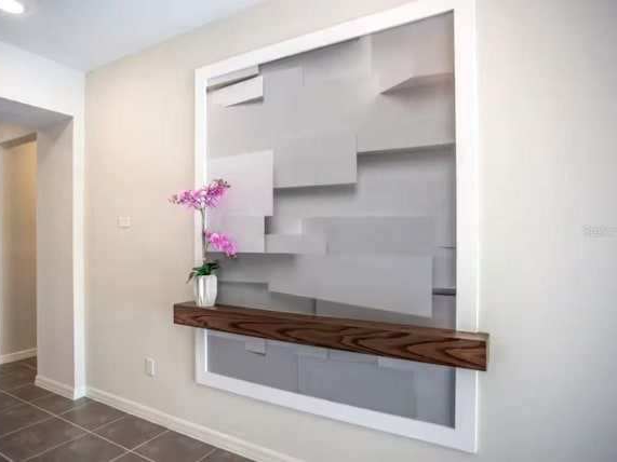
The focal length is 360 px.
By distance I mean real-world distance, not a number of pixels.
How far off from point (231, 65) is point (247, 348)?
1.68 metres

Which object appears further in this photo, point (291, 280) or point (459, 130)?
point (291, 280)

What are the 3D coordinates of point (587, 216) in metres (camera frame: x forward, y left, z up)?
(1.38, -1.05, 0.06)

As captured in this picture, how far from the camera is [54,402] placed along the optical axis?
280 centimetres

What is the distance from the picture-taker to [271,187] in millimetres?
2002

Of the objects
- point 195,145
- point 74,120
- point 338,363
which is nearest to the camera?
point 338,363

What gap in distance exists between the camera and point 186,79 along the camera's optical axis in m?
2.35

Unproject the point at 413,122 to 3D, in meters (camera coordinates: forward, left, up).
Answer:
(1.63, -0.47, 0.49)

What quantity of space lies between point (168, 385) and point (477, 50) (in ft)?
8.66

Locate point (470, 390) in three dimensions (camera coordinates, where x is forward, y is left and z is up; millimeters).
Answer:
(1528, -680, -670)

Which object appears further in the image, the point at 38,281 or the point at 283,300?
the point at 38,281

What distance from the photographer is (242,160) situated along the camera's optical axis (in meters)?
2.10

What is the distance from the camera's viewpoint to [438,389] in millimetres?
1611

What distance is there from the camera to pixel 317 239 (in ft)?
6.11

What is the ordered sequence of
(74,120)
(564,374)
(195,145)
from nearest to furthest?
1. (564,374)
2. (195,145)
3. (74,120)

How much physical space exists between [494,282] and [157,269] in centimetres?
207

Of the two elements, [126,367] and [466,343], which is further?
[126,367]

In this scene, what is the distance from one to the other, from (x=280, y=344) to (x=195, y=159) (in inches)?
49.4

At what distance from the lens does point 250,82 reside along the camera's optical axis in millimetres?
2076

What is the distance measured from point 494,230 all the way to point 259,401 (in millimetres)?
1535

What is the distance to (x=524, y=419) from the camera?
1.47 metres

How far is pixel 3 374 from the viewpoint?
3389 millimetres

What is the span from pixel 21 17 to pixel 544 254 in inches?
122
